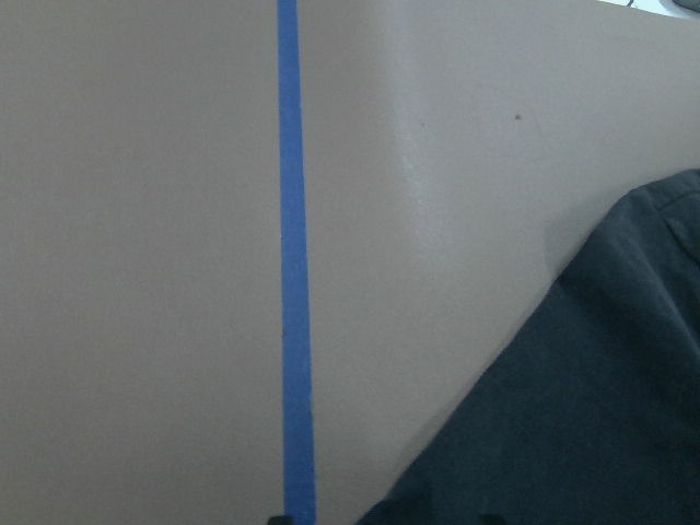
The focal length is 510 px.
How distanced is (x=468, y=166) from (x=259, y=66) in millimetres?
109

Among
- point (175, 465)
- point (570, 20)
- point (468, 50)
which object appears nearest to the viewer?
point (175, 465)

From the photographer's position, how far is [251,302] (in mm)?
186

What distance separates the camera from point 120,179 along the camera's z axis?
19.5cm

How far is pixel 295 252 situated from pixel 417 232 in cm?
5.4

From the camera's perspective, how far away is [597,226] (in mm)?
235

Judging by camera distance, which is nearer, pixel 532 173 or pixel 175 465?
pixel 175 465

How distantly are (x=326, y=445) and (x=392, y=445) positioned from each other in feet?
0.08

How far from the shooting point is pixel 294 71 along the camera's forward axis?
0.24 meters

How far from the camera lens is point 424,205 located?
22.7 centimetres

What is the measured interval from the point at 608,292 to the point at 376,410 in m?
0.12

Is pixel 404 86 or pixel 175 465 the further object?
pixel 404 86

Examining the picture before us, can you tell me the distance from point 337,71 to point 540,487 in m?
0.20

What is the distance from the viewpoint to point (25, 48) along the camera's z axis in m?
0.21

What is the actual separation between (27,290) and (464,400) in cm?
15.7

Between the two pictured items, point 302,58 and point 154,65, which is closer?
point 154,65

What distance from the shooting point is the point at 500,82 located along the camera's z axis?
277 mm

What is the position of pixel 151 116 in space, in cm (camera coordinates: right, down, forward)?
(-8.3, -6.2, 21.1)

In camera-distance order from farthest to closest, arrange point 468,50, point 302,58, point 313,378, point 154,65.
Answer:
point 468,50 → point 302,58 → point 154,65 → point 313,378

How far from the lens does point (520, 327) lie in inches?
8.31

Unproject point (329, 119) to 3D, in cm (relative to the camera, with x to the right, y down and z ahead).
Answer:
(-1.0, -6.7, 23.5)

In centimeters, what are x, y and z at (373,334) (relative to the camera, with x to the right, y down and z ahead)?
(0.9, 2.6, 19.3)

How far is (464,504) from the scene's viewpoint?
0.564ft
